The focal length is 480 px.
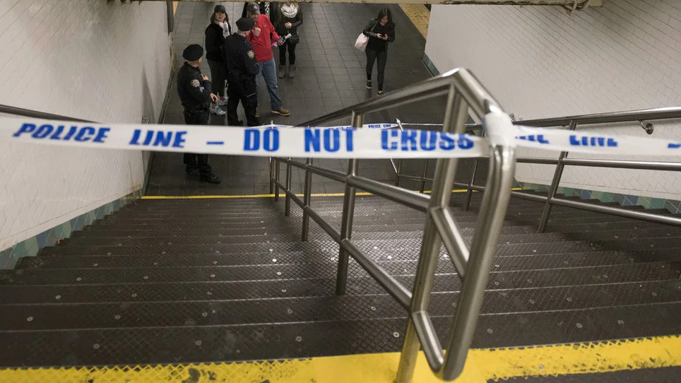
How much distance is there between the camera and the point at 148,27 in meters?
6.37

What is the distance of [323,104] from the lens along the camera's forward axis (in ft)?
25.4

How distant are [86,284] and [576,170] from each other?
4.64m

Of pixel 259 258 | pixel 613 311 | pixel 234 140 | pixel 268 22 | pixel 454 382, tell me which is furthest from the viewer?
pixel 268 22

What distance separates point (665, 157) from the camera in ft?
12.8

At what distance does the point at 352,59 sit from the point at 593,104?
515 cm

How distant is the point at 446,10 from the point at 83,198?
7.15 m

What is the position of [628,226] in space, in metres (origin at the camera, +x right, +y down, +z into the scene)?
(2.16, 0.26, 3.63)

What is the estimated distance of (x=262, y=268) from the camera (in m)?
2.70

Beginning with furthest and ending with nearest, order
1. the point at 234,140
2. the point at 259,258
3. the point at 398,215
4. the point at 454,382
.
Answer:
the point at 398,215, the point at 259,258, the point at 454,382, the point at 234,140

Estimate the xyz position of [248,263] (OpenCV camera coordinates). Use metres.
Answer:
(-0.54, 0.42, 2.84)

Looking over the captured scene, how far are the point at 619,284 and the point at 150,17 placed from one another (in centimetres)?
635

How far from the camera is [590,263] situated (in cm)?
275

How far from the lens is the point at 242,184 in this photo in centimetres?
610

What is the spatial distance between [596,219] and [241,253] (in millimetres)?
2873

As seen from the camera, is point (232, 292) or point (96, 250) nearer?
point (232, 292)

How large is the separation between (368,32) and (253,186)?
3148 millimetres

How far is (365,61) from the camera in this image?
9.18 m

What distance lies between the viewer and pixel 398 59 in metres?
9.48

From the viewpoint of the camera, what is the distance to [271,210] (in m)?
4.78

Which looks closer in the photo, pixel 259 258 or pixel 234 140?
pixel 234 140

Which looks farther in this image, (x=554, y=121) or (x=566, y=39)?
(x=566, y=39)

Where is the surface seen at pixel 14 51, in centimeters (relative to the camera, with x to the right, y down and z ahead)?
(-176, -76, 263)
